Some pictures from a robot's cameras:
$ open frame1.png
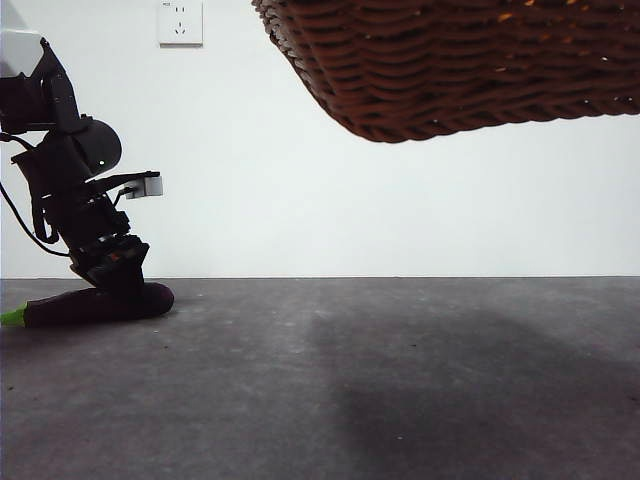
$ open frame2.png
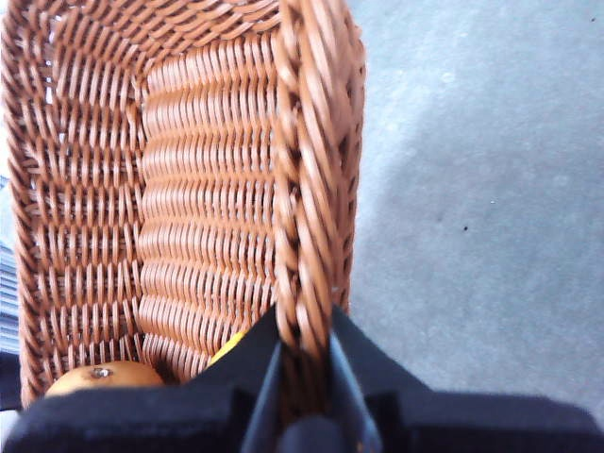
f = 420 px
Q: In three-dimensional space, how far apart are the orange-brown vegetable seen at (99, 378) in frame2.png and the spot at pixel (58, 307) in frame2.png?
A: About 4 cm
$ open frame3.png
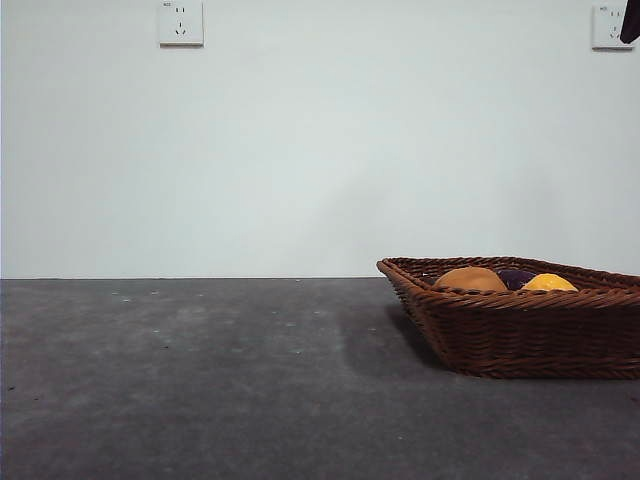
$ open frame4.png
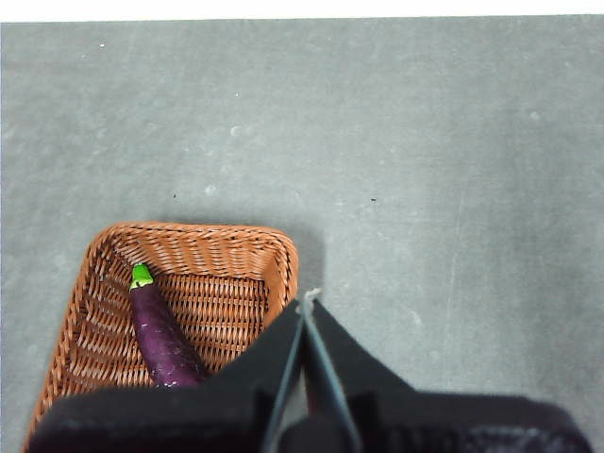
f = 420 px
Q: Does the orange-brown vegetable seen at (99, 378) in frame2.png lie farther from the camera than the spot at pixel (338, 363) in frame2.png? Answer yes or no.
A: Yes
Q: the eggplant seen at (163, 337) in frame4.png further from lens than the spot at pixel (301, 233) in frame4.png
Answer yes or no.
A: No
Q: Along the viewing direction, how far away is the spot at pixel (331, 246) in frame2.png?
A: About 10 cm
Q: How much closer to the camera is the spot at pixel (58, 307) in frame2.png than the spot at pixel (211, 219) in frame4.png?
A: 26 cm
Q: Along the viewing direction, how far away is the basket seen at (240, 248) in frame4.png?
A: About 40 cm
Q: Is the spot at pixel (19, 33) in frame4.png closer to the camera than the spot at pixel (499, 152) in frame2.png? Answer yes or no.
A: No
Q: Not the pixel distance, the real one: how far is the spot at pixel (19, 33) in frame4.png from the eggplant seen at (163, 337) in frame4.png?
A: About 53 cm
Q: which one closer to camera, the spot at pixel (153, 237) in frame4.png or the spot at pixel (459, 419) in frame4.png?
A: The spot at pixel (459, 419) in frame4.png
